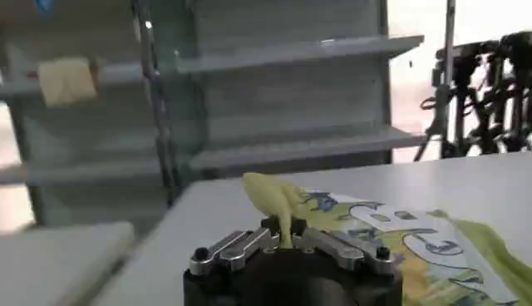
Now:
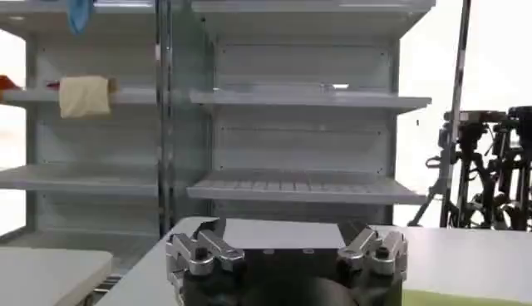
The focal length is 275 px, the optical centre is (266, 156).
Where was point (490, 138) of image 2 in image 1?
[483, 71]
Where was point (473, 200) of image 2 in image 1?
[469, 135]
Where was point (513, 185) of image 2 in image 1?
[507, 115]
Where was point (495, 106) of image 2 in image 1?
[486, 38]
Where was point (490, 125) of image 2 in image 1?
[484, 57]
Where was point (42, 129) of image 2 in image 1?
[29, 123]
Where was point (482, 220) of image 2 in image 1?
[479, 153]
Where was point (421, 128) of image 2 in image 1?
[415, 69]
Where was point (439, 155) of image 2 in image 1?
[434, 95]
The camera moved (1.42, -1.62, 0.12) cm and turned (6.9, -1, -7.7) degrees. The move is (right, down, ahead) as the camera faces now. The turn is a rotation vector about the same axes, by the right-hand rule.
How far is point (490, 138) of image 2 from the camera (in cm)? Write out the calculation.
Same point in image 1: (483, 71)
Lens distortion: small
With the camera's turn undone = (483, 71) rotated by (-6.9, 1, 7.7) degrees = (493, 135)
Disparity in x = 493 - 490 = 3 px, too small to triangulate
Depth by eye ~ 114.5 cm
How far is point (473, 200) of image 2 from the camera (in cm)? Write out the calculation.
Same point in image 1: (469, 135)
Lens distortion: small
With the camera's turn undone = (469, 135) rotated by (-6.9, 1, 7.7) degrees = (476, 196)
Disparity in y = 196 - 200 = -4 px, too small to triangulate
Depth by eye ~ 114.0 cm
